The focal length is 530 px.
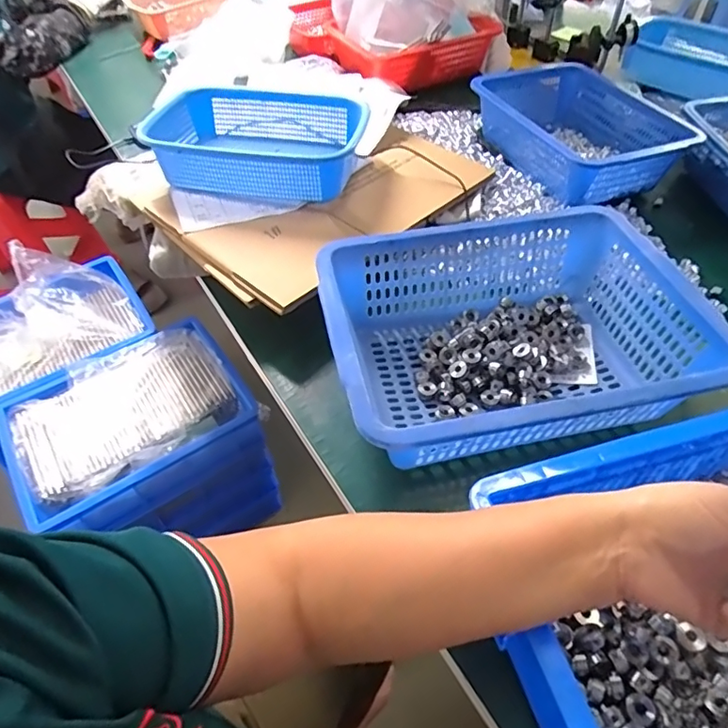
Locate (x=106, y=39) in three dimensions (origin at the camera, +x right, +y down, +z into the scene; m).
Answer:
(-0.632, -0.796, 1.302)

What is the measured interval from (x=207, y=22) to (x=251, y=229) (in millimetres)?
763

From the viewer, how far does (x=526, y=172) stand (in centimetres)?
84.8

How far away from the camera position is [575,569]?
1.016 feet

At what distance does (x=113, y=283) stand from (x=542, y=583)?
120.7 cm

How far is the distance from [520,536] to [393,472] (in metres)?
0.215

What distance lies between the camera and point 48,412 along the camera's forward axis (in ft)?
3.355

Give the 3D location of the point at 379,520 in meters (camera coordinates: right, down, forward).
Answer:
(0.010, 0.103, 0.350)

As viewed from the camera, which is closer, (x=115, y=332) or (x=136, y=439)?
(x=136, y=439)

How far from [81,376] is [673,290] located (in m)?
1.028

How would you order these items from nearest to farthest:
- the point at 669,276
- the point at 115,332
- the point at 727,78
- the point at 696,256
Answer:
the point at 669,276
the point at 696,256
the point at 727,78
the point at 115,332

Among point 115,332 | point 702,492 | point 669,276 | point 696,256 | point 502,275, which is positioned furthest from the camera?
point 115,332

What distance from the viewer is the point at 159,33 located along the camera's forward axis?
49.03 inches

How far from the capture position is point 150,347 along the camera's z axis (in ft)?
3.572

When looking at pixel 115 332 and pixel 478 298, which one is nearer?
pixel 478 298

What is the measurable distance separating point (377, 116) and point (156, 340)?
0.624m

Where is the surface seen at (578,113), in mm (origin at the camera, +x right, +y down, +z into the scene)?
(385, -448, 948)

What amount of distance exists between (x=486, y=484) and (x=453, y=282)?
0.303 m

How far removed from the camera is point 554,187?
31.86 inches

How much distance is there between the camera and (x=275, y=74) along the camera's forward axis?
104.4cm

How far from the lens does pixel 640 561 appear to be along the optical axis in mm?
303

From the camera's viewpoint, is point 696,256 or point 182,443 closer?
point 696,256

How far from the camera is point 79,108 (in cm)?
202.6
